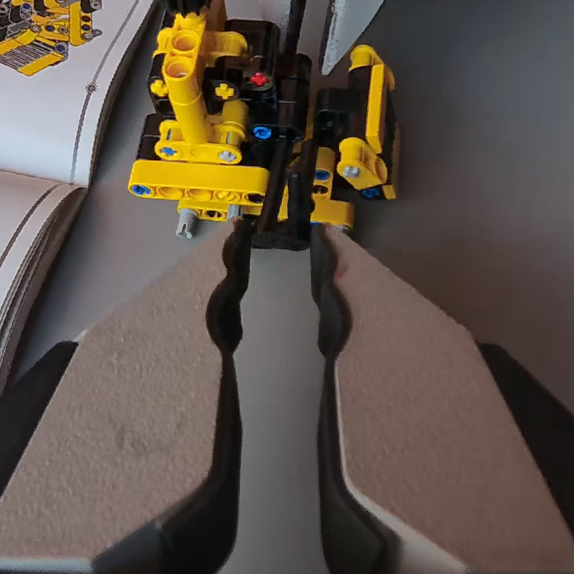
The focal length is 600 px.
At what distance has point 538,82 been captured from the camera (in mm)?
212

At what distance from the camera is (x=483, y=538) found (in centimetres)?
6.7

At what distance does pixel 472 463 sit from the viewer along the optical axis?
76 mm

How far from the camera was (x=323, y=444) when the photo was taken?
0.079 m

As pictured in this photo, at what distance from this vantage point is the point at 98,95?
0.647ft

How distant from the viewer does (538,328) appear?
6.99 inches

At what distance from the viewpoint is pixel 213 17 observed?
0.154 metres
